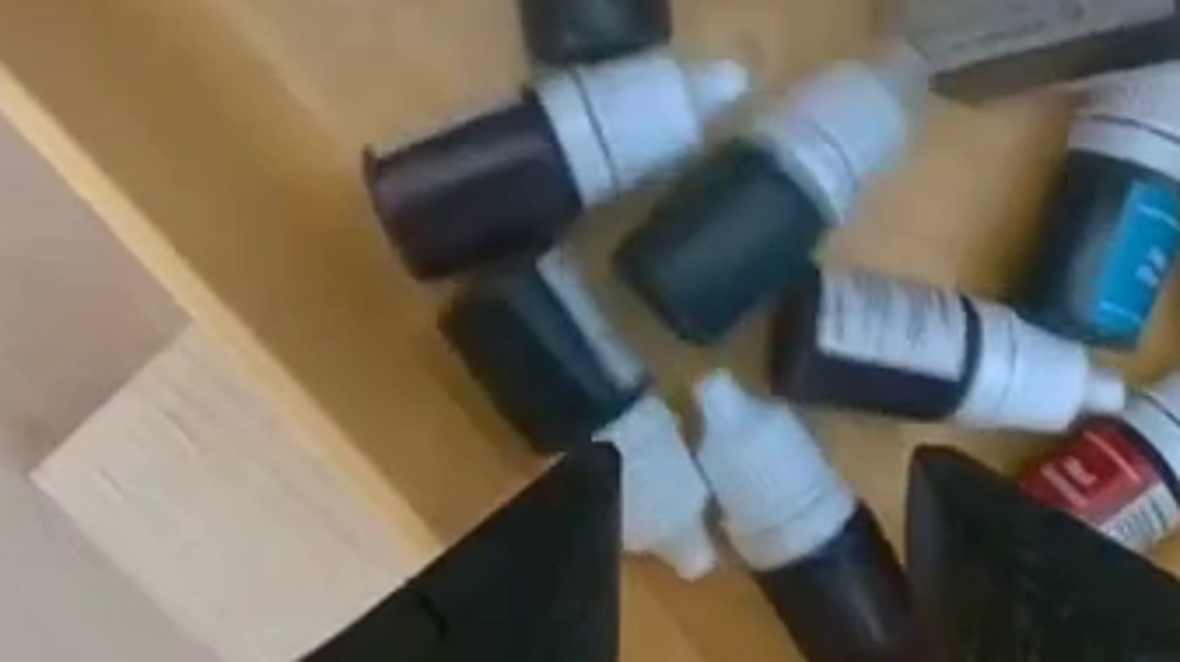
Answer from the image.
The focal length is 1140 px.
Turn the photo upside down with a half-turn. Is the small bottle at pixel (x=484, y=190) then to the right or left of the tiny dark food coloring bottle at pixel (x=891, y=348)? right
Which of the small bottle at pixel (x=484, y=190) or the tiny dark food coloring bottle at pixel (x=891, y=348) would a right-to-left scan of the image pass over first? the tiny dark food coloring bottle
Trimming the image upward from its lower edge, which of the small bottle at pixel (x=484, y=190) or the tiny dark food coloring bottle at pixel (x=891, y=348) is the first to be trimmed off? the tiny dark food coloring bottle
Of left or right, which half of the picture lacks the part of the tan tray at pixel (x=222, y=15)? right
